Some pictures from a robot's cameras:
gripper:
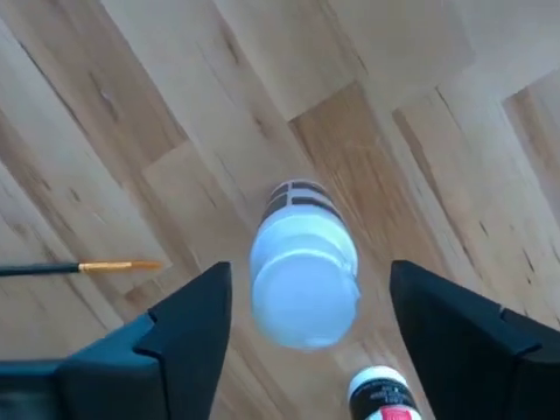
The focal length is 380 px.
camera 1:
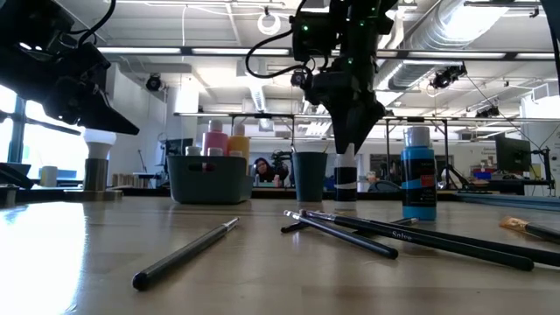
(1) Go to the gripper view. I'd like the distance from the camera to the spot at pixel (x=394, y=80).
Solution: Around 17.5 cm
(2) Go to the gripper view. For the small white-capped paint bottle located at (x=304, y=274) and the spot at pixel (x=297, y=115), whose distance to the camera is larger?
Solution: The spot at pixel (x=297, y=115)
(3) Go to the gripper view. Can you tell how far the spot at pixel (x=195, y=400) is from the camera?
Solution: Around 7.3 cm
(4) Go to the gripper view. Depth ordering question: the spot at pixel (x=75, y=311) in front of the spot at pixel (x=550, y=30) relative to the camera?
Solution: No
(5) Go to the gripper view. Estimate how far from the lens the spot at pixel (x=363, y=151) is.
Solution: Around 18.3 cm
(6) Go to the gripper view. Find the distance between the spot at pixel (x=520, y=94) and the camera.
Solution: Around 17.4 cm
